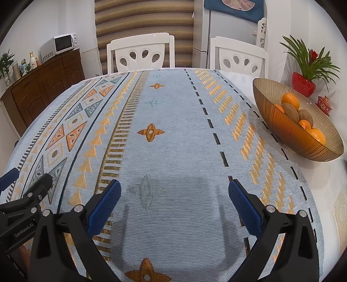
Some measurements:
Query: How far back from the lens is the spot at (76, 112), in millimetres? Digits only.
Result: 275
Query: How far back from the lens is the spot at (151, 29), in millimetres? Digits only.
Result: 1185
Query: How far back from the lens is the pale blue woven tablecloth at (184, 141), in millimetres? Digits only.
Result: 201
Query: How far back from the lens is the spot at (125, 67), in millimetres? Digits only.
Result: 594
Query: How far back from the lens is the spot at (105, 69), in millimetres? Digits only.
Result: 1523
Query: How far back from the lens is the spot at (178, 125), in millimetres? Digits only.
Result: 227
